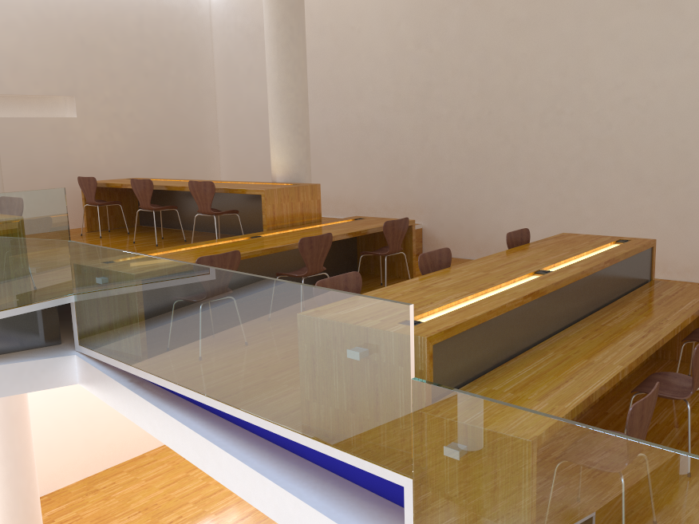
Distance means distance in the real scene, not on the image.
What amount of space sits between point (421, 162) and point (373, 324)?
5562 millimetres

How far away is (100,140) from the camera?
921 centimetres

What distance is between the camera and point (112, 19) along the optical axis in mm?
9182

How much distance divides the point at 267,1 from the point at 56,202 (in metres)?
3.36

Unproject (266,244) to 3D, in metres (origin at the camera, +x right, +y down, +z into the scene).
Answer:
(-0.67, -0.14, 5.75)

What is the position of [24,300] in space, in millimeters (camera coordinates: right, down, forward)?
(-2205, 260, 4870)

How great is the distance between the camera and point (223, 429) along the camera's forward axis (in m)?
4.21

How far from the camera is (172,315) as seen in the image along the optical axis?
4.24 meters

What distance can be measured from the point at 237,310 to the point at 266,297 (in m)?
0.27

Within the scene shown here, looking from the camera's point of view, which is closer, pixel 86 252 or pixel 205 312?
pixel 205 312

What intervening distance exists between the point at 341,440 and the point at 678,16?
17.2 ft

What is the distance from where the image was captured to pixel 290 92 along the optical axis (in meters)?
7.31

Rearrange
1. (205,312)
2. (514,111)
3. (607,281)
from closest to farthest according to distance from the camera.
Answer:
(205,312) < (607,281) < (514,111)

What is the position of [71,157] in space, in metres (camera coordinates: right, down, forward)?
(-3.47, -1.31, 8.93)

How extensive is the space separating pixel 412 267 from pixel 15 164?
4.89 meters

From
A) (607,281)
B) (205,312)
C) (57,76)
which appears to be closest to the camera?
(205,312)

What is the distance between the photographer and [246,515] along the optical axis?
8.40 meters

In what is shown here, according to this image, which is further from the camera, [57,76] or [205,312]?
[57,76]

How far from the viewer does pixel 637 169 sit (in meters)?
6.79

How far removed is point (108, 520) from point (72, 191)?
401 cm

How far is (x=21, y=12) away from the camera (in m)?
8.30

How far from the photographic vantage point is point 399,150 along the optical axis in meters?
8.57

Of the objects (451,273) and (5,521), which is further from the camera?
(5,521)
